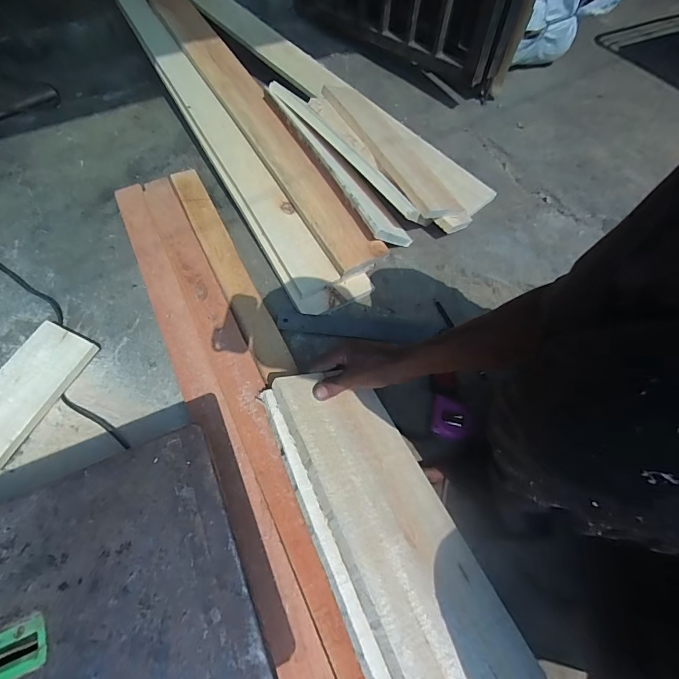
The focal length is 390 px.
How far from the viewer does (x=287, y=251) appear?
0.707 metres

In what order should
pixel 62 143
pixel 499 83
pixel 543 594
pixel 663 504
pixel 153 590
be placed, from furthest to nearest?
pixel 499 83 → pixel 62 143 → pixel 543 594 → pixel 153 590 → pixel 663 504

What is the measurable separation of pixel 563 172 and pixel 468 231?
29.7 centimetres

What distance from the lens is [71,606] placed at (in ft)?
1.007

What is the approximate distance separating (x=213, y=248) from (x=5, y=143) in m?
0.702

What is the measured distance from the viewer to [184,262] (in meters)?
0.670

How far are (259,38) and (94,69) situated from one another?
0.486 meters

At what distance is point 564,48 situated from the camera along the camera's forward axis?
3.386ft

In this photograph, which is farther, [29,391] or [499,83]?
[499,83]

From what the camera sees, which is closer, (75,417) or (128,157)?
(75,417)

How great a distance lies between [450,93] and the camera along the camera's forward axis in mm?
1025

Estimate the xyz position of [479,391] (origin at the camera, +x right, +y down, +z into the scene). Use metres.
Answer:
(0.207, 0.071, 0.643)

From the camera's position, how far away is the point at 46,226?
756mm

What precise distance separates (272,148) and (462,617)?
0.778m

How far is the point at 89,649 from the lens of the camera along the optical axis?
0.297m

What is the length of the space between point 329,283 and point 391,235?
0.490 feet

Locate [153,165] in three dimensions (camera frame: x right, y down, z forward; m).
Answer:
(-0.452, -0.424, 0.859)

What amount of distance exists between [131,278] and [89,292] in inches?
3.33

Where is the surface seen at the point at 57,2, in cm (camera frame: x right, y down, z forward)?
(-100.7, -121.3, 116.8)

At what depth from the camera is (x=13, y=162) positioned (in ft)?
2.723

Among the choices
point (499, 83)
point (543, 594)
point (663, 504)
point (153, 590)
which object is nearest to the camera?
point (663, 504)

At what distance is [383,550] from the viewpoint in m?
0.443

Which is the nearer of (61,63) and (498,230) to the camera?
(498,230)
